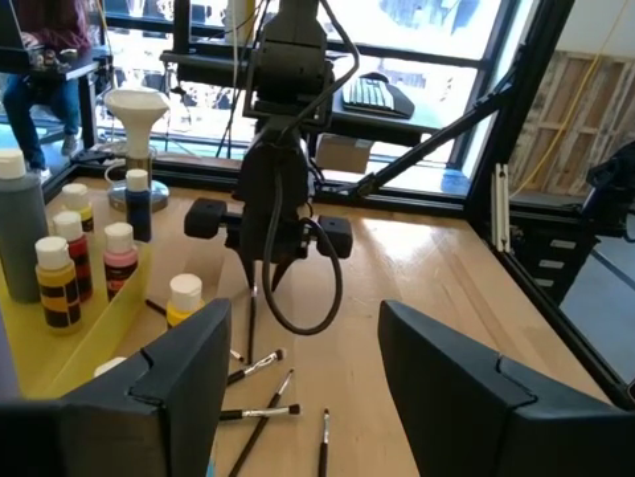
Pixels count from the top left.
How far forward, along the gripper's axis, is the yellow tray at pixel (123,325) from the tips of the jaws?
28 cm.
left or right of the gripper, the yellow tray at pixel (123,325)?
Left.
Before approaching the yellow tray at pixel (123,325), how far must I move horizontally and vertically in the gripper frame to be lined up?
Left by 15 cm / down by 17 cm.
